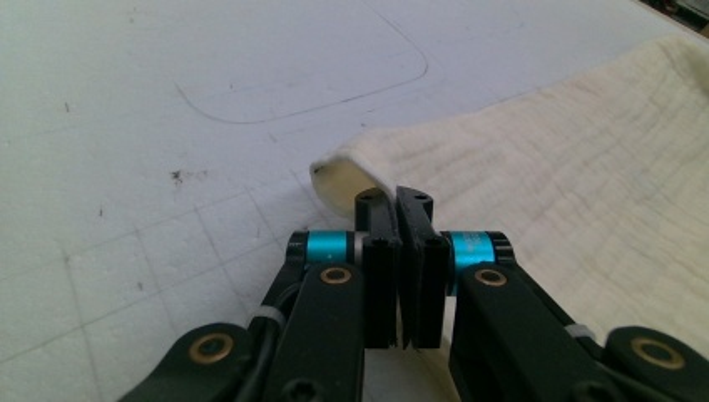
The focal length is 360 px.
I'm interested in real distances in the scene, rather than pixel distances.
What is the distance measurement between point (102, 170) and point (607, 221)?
0.214 meters

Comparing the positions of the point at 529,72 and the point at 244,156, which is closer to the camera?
the point at 244,156

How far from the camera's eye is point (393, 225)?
89 millimetres

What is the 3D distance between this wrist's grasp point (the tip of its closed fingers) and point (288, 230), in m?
0.039

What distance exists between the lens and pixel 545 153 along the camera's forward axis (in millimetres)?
190

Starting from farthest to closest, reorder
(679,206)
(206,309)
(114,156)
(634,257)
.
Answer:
(679,206), (634,257), (114,156), (206,309)

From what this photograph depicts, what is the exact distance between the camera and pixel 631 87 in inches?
10.22

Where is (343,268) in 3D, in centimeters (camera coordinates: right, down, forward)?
(-0.2, 1.4, 7.3)

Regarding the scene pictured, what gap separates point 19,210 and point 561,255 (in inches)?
7.74

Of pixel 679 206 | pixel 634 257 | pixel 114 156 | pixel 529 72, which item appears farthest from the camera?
pixel 529 72

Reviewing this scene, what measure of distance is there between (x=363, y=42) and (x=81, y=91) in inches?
5.84

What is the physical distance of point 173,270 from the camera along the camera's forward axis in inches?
4.45

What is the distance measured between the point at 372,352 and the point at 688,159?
0.233 metres

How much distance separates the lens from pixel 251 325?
6.3 cm

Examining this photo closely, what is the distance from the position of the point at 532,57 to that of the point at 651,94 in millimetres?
92

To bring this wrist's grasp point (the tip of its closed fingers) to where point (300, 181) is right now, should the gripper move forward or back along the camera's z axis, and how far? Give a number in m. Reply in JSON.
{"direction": "forward", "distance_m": 0.031}

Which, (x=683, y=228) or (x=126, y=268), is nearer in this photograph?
(x=126, y=268)

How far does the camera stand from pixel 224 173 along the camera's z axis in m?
0.140

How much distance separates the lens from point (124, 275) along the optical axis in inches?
4.30

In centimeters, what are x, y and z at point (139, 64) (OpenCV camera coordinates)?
(-10.0, -6.3, 16.9)

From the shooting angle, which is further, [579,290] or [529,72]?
[529,72]

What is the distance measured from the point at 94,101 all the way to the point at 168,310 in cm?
10.1

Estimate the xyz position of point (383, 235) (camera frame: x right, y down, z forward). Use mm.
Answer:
(7, 8, 82)

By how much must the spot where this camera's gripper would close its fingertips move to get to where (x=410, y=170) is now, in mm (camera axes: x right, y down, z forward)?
(14, -19, 46)

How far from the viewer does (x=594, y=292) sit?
0.141 metres

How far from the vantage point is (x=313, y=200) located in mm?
132

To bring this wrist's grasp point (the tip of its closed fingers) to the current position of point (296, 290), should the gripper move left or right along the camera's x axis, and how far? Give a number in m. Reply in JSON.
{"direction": "left", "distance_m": 0.022}
